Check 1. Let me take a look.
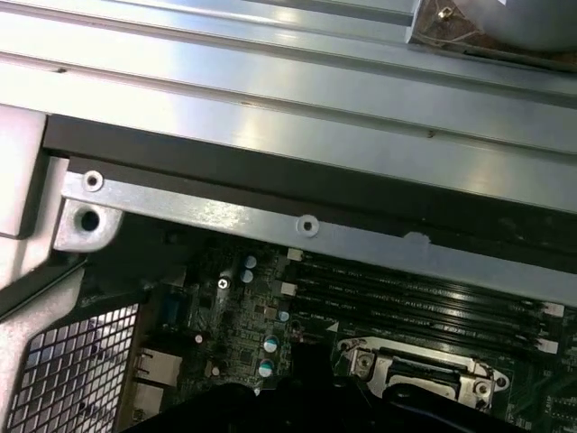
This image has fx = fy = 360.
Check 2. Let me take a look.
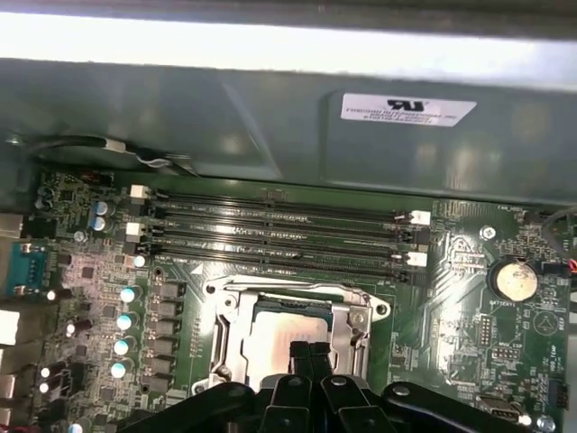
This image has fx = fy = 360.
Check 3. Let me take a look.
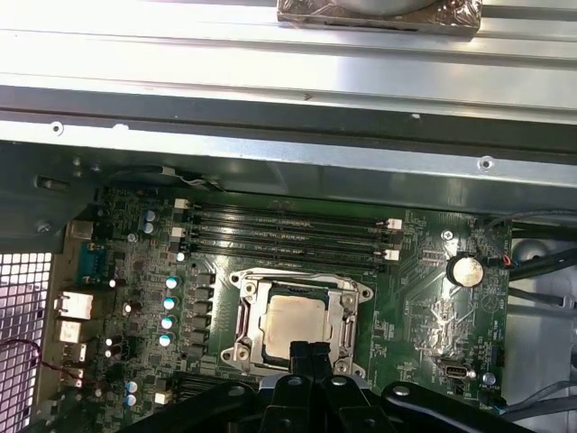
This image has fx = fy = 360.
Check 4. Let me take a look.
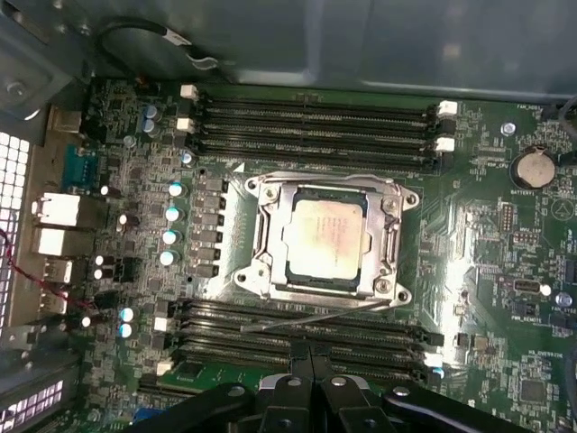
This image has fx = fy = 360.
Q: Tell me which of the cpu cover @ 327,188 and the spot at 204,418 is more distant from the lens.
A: The cpu cover @ 327,188.
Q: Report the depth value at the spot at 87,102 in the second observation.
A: 11.5 cm.
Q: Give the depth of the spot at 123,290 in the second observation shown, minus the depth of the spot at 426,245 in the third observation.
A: -4.5 cm.
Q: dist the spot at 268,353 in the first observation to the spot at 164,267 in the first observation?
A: 9.6 cm.
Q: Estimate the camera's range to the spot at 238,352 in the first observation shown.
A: 22.3 cm.
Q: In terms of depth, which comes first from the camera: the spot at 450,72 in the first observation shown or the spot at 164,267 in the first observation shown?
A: The spot at 164,267 in the first observation shown.
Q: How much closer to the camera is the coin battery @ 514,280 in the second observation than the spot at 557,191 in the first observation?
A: 5.6 cm.
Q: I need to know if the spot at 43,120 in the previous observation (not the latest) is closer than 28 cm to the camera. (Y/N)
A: Y.
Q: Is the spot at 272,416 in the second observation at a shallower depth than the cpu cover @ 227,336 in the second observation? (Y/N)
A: Y.
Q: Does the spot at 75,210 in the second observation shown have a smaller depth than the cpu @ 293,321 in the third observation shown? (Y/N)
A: Y.
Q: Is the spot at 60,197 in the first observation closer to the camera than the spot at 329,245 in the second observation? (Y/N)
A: Y.
